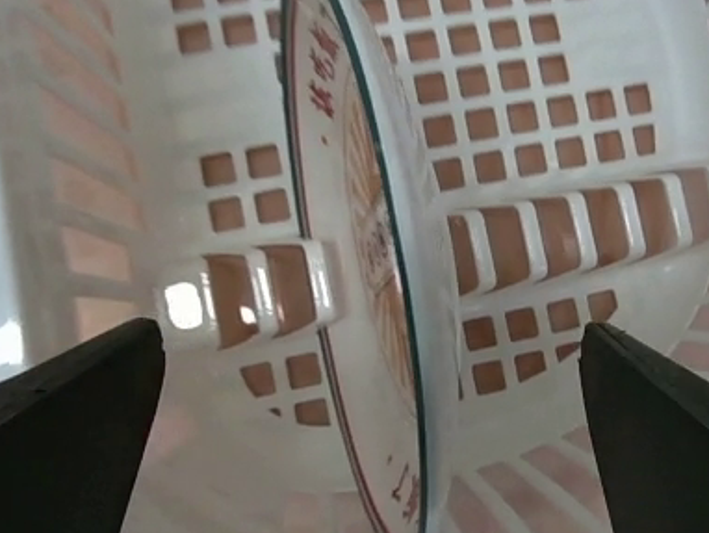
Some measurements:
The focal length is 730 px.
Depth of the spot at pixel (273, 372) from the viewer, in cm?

Around 34.6 centimeters

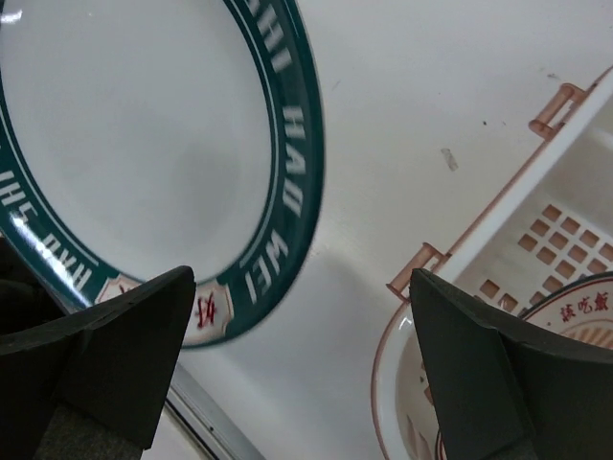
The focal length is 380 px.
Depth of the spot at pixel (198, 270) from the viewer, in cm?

Around 16.9 centimeters

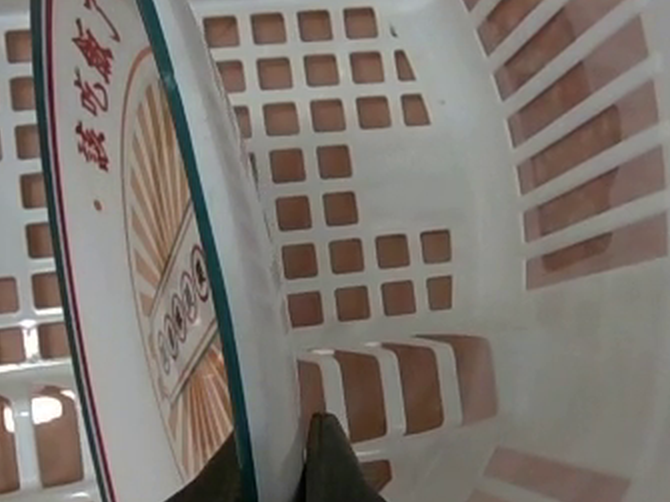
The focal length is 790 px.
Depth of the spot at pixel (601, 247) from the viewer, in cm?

Around 29.3 centimeters

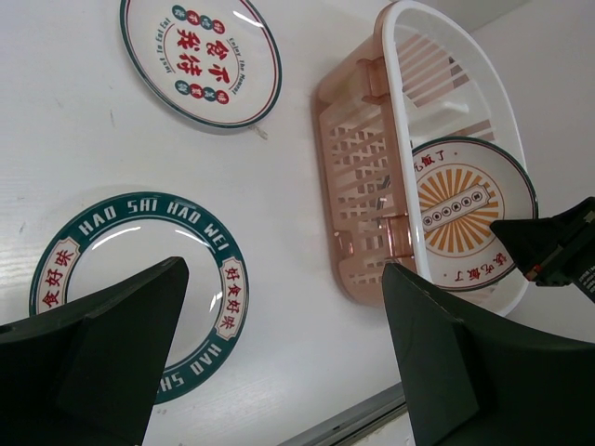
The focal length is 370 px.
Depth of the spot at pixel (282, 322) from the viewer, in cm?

Around 45.1 centimeters

